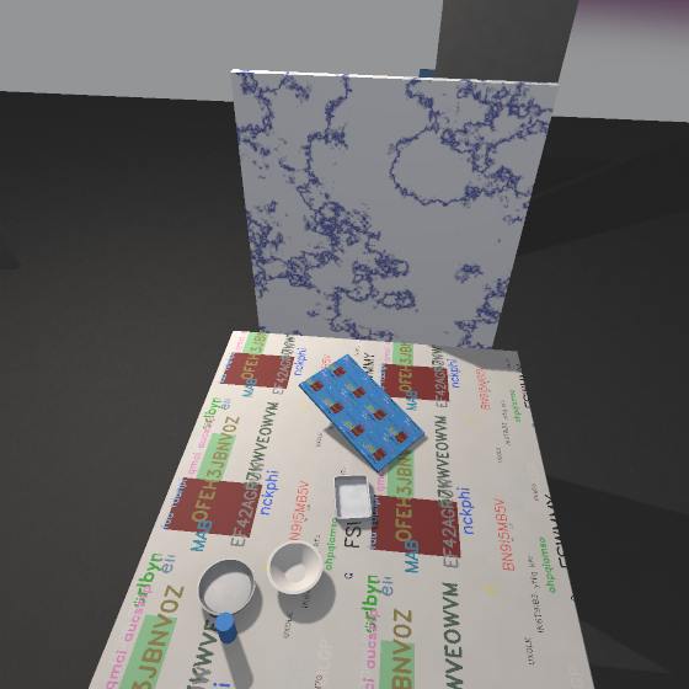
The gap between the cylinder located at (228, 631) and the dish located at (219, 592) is 8 mm.
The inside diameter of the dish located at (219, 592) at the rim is 82 mm.
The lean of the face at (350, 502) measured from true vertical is 90°.
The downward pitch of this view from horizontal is 41°.
